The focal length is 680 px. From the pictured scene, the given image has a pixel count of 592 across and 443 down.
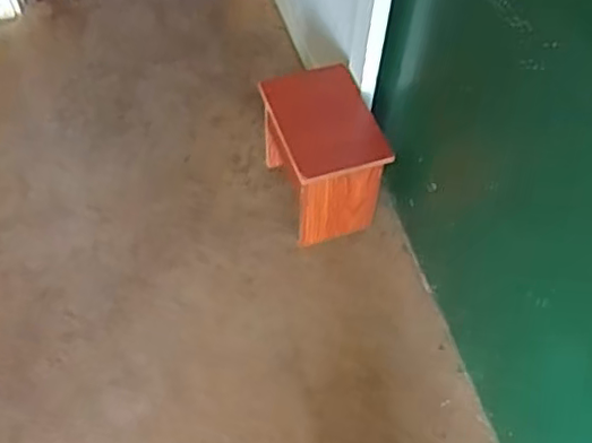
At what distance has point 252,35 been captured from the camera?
2.027 metres

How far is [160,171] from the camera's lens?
1756 millimetres

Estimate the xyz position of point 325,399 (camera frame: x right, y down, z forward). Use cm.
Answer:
(6.1, 37.2, 142.1)

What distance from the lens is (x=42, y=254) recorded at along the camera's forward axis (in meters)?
1.603

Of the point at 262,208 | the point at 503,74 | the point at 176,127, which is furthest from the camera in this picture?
the point at 176,127

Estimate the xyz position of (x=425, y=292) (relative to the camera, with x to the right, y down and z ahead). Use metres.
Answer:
(0.293, 0.160, 1.540)

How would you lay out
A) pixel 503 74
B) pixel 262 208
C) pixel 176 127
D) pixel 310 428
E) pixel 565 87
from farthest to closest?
1. pixel 176 127
2. pixel 262 208
3. pixel 310 428
4. pixel 503 74
5. pixel 565 87

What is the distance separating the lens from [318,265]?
1568 millimetres

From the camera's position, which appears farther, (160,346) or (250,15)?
(250,15)

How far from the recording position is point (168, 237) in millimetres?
1606

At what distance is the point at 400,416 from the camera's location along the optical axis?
138.3cm

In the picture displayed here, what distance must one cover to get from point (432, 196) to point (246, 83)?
27.78 inches

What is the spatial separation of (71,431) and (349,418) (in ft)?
1.822

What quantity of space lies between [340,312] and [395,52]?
1.937 ft

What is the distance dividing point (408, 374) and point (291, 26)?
1.079m

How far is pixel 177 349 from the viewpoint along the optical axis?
1.450m

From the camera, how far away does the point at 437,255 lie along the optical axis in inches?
59.02

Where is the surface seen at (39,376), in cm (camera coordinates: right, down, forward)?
(-53.3, 32.3, 142.1)

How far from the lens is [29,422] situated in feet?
4.506

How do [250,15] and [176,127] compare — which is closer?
[176,127]

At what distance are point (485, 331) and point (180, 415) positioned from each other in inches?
25.01

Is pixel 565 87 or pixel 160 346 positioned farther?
pixel 160 346

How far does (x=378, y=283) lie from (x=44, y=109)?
1.046 meters
